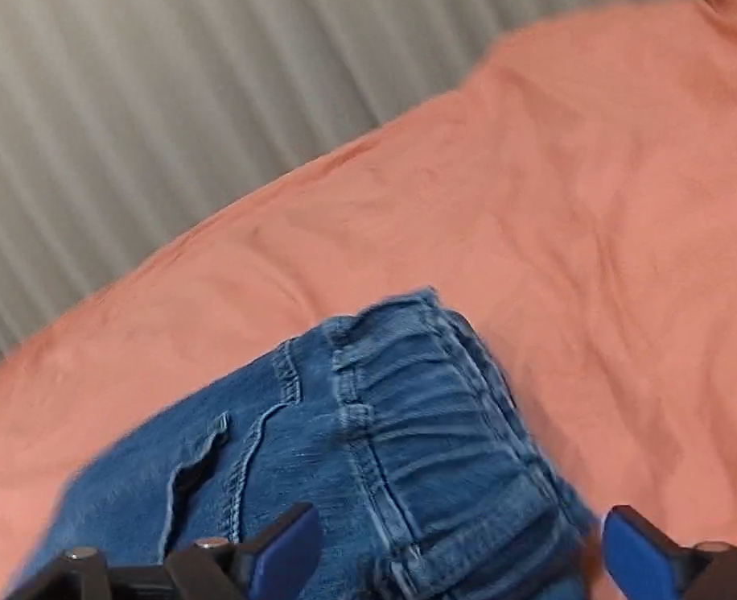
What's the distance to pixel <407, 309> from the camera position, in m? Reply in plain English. Somewhere near 0.283 m.
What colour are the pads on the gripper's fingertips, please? The pads on the gripper's fingertips are blue.
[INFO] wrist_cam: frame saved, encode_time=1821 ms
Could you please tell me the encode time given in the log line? 1821 ms
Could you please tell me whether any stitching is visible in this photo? Yes, there is visible stitching on the garment.
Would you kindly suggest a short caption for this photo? Gripper over a garment on fabric
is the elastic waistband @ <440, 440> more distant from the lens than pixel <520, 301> No.
